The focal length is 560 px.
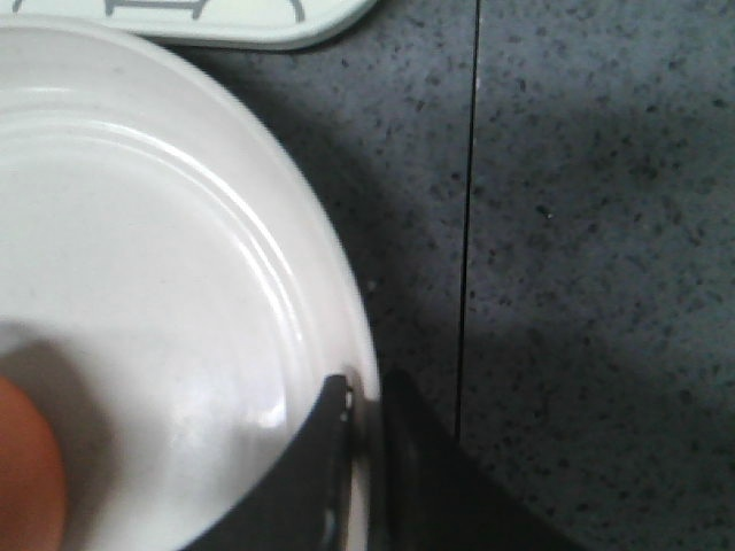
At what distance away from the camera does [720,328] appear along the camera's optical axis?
0.134 metres

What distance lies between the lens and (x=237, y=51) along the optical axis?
0.507 feet

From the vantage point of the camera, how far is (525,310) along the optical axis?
0.459 ft

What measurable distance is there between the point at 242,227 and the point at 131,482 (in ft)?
0.230

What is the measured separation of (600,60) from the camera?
144 millimetres

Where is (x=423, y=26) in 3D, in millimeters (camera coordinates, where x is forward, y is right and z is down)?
(150, 16, -62)

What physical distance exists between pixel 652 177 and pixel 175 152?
0.390 feet

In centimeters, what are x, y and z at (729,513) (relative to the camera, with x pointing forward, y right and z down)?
(13.0, 8.4, 5.8)

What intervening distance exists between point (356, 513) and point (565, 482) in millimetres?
78

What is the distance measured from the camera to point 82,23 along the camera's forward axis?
0.132 metres

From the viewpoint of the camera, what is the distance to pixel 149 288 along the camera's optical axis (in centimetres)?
14.6

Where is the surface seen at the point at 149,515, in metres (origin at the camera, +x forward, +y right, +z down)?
(0.142, -0.053, 0.063)

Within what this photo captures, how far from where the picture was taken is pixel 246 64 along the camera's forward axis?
0.505ft

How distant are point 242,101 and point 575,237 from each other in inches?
3.68

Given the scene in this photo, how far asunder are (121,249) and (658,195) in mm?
136

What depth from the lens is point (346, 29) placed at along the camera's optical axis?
152 mm

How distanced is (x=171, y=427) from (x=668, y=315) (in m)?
0.125

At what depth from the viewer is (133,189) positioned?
0.483 ft
